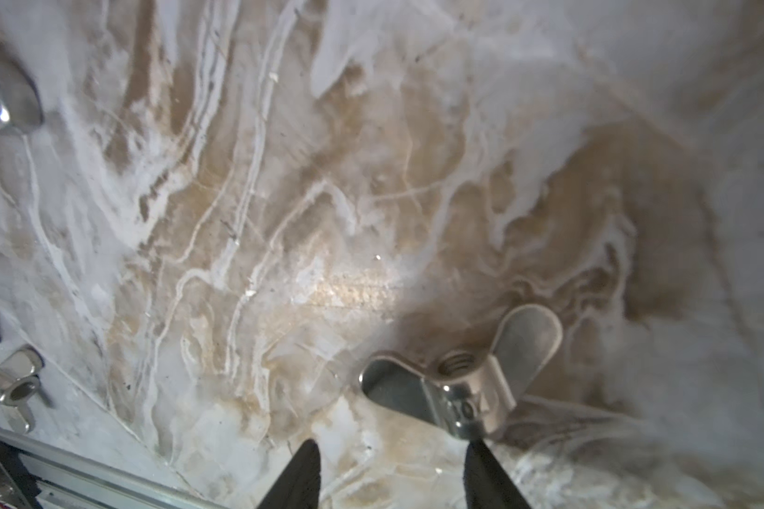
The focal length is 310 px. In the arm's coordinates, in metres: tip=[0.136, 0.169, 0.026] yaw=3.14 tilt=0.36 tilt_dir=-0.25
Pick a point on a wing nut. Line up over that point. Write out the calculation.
Wing nut: pixel (466, 383)
Going straight down, the gripper lands at: (411, 415)
Gap right in the image ≈ 0.019 m
Gap up in the image ≈ 0.029 m
Image right, in the arm's axes = (cos(yaw), sin(yaw)) = (cos(3.14), sin(3.14)) = (-1.000, 0.002)
Image up, in the arm's axes = (-sin(yaw), cos(yaw)) = (-0.002, -1.000)
Move = gap right · image right + gap up · image up = 0.019 · (-1.000, 0.002) + 0.029 · (-0.002, -1.000) = (-0.019, -0.029) m
New position = tip + move = (0.136, 0.169) + (-0.019, -0.029) = (0.117, 0.140) m
Distance to move = √((-0.019)² + (-0.029)²) = 0.035 m
Lined up already (within 0.02 m)? 0.035 ≥ 0.02, so no
